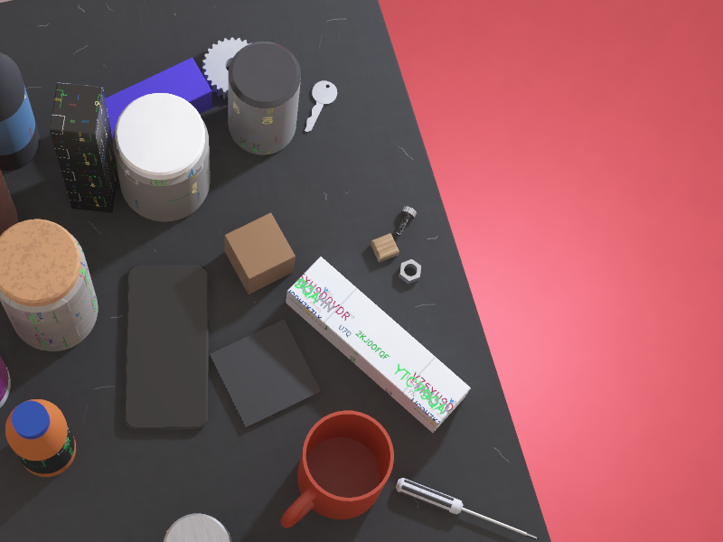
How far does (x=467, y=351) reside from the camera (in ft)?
4.786

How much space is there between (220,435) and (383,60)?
41.4cm

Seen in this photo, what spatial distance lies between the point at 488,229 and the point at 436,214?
2.594ft

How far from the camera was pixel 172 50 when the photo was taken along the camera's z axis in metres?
1.530

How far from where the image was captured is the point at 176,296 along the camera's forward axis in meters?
1.444

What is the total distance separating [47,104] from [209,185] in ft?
0.594

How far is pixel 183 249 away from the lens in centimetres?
146.7

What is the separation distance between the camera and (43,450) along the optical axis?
1.302 meters

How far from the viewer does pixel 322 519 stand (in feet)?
4.591

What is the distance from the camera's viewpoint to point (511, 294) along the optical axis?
7.392 feet

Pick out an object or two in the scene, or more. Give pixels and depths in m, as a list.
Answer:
- screwdriver (444, 501): 1.399 m
- cube (259, 253): 1.421 m

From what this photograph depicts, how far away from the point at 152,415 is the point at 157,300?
10.9 centimetres

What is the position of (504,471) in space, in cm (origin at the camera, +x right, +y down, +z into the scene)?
(13.2, 18.6, 142.6)

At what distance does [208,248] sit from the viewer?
1469mm

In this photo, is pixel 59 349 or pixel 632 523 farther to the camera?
pixel 632 523

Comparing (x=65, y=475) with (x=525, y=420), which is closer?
(x=65, y=475)

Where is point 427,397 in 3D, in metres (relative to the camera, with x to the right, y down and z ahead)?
(0.060, 0.115, 1.401)

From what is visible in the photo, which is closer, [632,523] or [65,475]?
[65,475]
